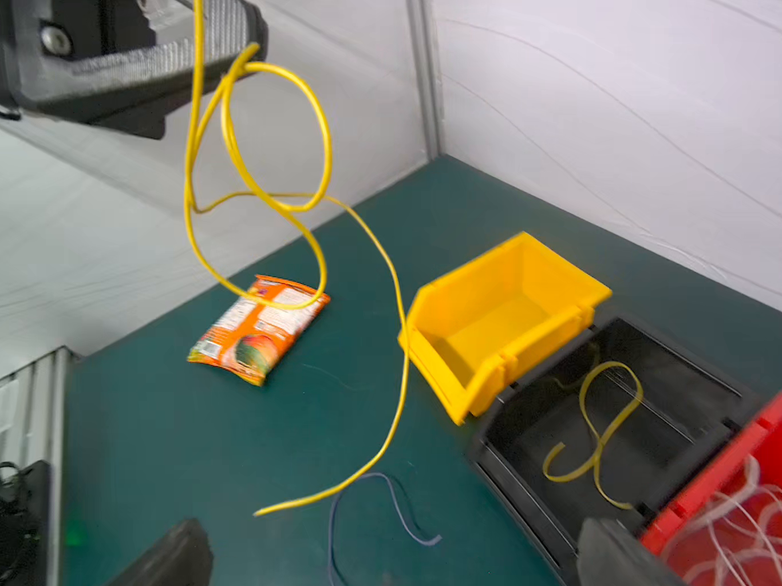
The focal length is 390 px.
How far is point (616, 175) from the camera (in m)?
0.54
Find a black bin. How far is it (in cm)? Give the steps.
Position in the image: (698, 407)
Edge pixels: (511, 514), (693, 358)
Size in pixels = √((693 - 511)² + (514 - 358)²) = 240 px
Real size ≈ 19.7 cm
Depth = focal length · real size / size in pixels = 390 · 19.7 / 240 = 32.0 cm
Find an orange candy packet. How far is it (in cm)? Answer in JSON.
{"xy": [251, 336], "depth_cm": 50.8}
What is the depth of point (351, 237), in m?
0.67
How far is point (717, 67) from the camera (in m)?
0.39
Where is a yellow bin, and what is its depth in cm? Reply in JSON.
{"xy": [492, 316], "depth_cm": 46.3}
